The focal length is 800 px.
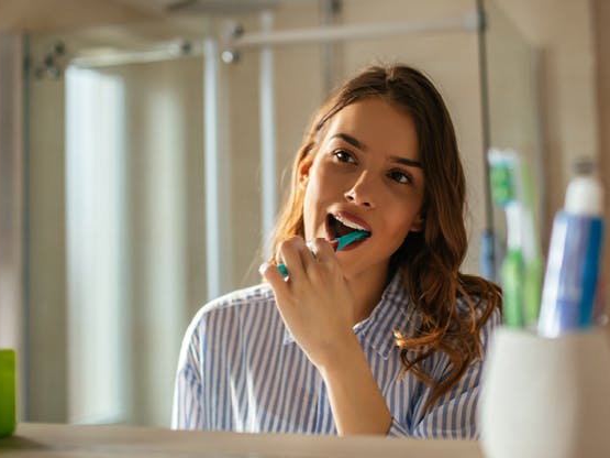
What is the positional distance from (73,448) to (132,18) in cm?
55

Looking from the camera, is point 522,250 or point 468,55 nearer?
point 522,250

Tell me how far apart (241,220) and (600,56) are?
0.47m

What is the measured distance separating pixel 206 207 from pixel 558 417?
24.8 inches

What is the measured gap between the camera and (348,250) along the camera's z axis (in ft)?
1.89

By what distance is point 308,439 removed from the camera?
1.83 ft

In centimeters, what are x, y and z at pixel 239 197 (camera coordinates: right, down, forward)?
(-7, -3, 87)

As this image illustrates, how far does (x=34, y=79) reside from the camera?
1015mm

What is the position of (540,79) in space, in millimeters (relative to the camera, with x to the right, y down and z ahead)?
(185, -117, 616)

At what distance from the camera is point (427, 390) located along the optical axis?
1.90 feet

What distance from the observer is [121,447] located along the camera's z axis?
1.86 feet

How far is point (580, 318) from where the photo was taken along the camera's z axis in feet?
1.20

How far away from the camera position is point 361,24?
2.67 feet

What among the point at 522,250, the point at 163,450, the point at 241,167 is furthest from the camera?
the point at 241,167

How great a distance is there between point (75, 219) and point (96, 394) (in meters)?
0.23

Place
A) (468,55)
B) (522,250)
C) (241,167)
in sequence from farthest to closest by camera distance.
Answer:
(241,167) > (468,55) > (522,250)

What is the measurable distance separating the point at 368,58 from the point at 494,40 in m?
0.12

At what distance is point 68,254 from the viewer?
974 millimetres

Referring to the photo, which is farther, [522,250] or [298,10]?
[298,10]

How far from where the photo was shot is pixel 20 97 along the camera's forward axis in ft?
3.27

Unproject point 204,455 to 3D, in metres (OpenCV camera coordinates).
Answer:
(-0.07, 0.16, 0.56)

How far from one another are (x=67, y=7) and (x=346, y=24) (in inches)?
14.9

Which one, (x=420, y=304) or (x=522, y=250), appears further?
(x=420, y=304)
